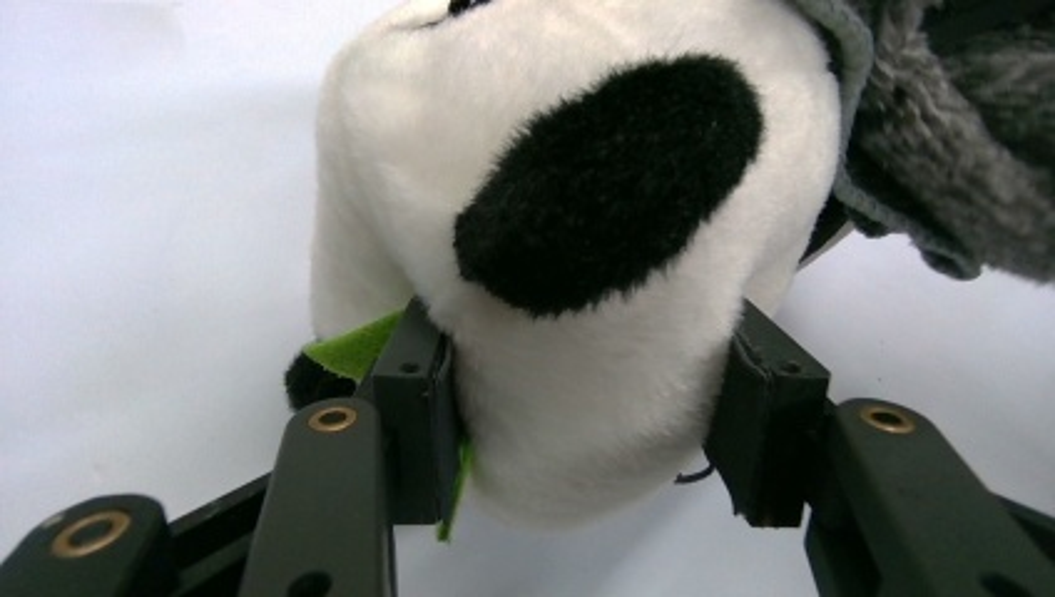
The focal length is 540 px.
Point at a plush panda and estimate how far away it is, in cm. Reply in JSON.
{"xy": [585, 272], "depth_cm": 7.4}
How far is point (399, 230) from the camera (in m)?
0.084
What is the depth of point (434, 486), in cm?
7.7
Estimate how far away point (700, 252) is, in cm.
7.7
